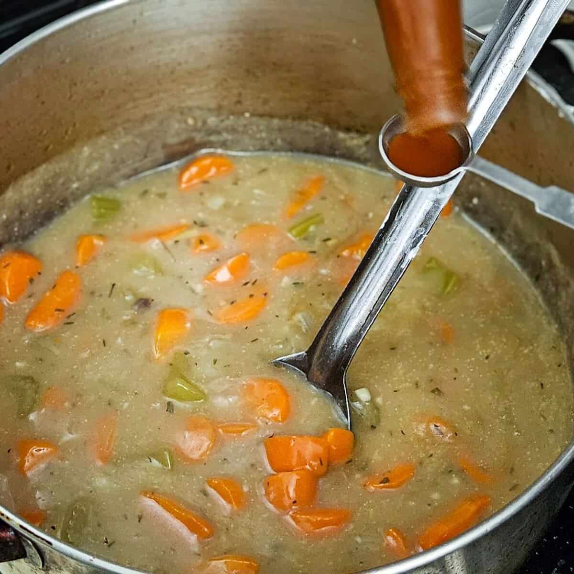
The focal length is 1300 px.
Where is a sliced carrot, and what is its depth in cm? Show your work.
Pixel: (182, 515)
Endpoints: (144, 490), (212, 535)
Size in the image = √((212 - 144)² + (535 - 490)²) = 82 px
Actual size ≈ 3.2 cm
Distance from the camera = focal length × actual size / size in the image = 1300 × 3.2 / 82 = 50.7 cm
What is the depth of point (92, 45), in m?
0.62
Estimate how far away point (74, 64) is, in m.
0.62
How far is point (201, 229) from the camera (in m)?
0.64
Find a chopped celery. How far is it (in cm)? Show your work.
Pixel: (75, 520)
Endpoints: (66, 542), (86, 499)
Size in the image = √((86 - 66)² + (542 - 499)²) = 47 px
Actual size ≈ 1.9 cm
Distance from the camera = focal length × actual size / size in the image = 1300 × 1.9 / 47 = 52.6 cm
